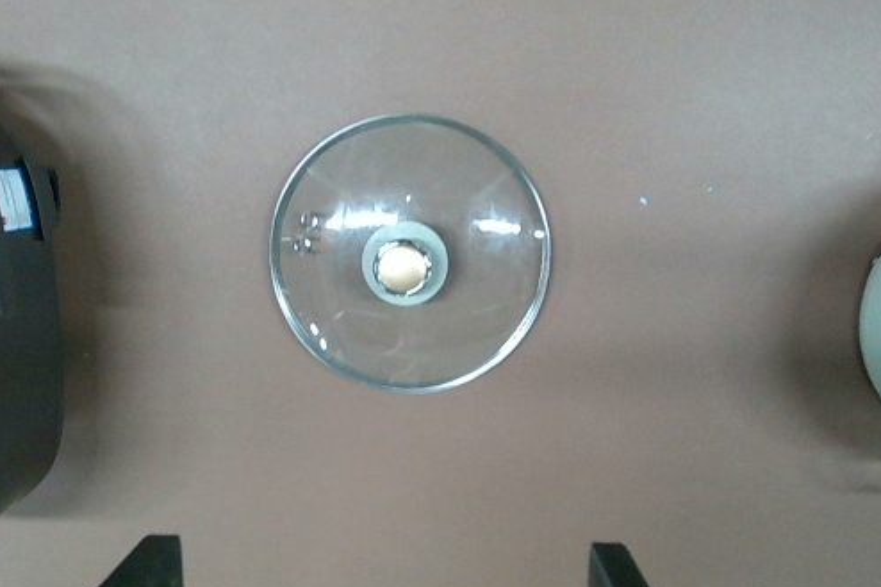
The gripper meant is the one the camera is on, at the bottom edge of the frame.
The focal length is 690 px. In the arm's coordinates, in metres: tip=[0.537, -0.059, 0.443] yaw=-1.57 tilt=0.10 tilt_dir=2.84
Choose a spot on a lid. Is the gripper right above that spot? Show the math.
Lid: at (411, 238)
Where the gripper would land: (433, 294)
Error right in the image: about -0.015 m
Error up in the image: about 0.053 m
Image right, in the arm's axes = (cos(yaw), sin(yaw)) = (cos(-1.57), sin(-1.57)) = (0.001, -1.000)
Image up, in the arm's axes = (-sin(yaw), cos(yaw)) = (1.000, 0.001)
Move = error right * image right + error up * image up = -0.015 * (0.001, -1.000) + 0.053 * (1.000, 0.001) = (0.053, 0.015) m
New position = tip + move = (0.537, -0.059) + (0.053, 0.015) = (0.590, -0.044) m
Distance to move = sqrt(0.053^2 + 0.015^2) = 0.055 m
Lined up (within 0.02 m)? 0.055 >= 0.02, so no
